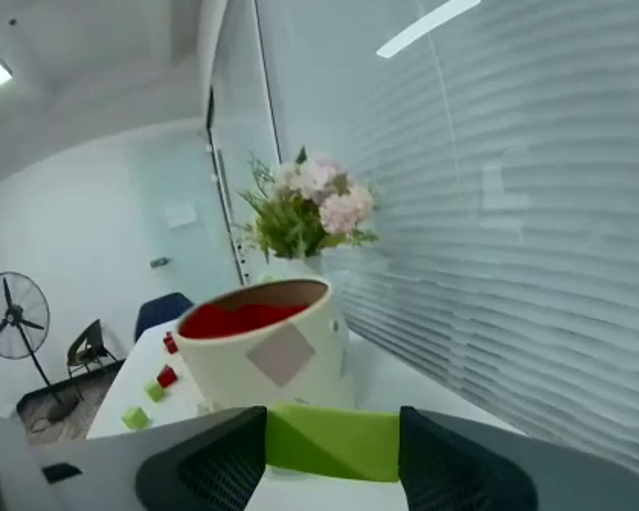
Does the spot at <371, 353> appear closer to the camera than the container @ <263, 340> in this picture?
No.
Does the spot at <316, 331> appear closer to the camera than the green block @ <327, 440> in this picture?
No.
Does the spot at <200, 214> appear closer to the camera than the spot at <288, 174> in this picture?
No.
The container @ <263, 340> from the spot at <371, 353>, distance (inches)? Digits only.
11.9
